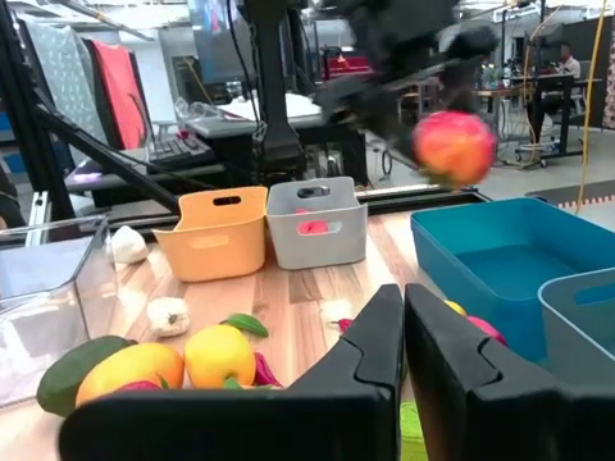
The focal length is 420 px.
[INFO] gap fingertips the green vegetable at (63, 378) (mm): 320
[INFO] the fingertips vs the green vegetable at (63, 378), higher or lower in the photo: higher
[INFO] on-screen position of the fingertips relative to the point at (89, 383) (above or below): above
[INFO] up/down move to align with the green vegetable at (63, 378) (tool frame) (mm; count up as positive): -154
